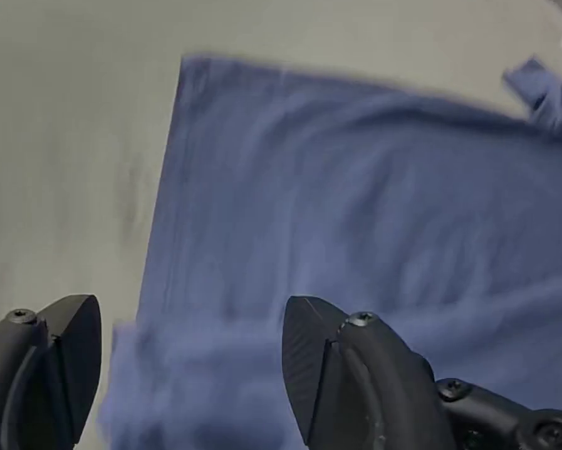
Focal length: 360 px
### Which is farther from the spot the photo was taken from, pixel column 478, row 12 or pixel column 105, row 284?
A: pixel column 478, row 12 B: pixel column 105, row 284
A

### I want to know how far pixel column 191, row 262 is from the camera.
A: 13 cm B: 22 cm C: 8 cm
B

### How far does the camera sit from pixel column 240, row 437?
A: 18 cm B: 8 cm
A

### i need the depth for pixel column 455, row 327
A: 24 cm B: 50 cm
A

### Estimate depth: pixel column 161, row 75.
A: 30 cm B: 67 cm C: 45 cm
A

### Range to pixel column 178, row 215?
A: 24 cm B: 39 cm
A

